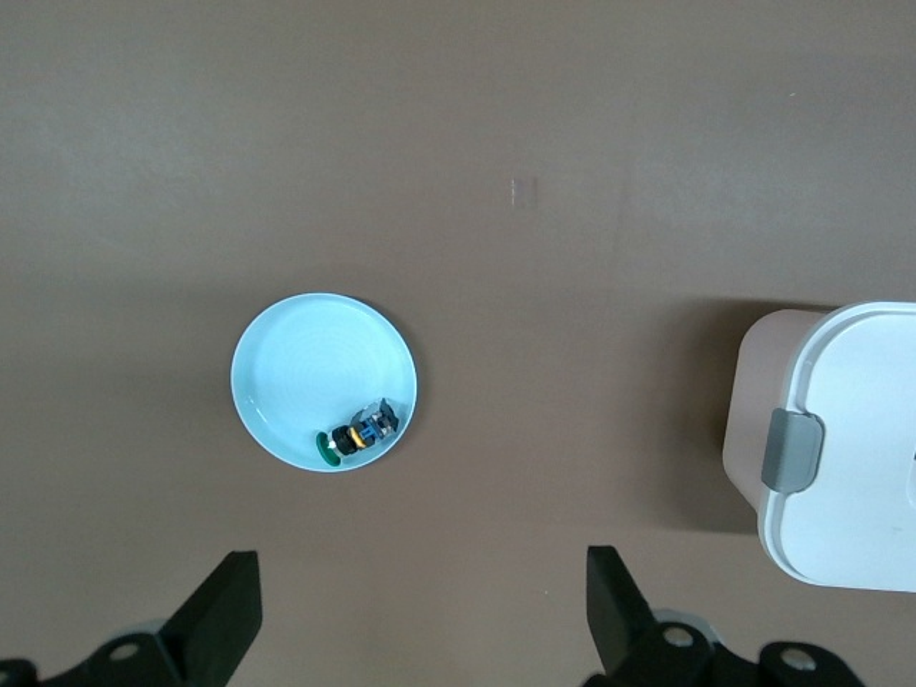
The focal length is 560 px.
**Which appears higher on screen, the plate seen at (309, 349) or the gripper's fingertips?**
the plate seen at (309, 349)

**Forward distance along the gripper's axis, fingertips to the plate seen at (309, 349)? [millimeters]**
407

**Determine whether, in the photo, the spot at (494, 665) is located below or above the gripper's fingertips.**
below

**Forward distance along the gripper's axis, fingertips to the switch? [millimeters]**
385

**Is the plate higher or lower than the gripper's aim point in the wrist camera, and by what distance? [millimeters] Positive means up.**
+26

